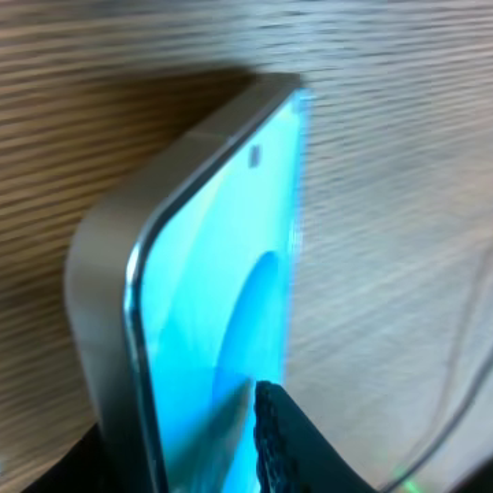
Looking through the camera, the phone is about 0.06 m away.
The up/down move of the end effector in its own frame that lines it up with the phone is 0.05 m up.
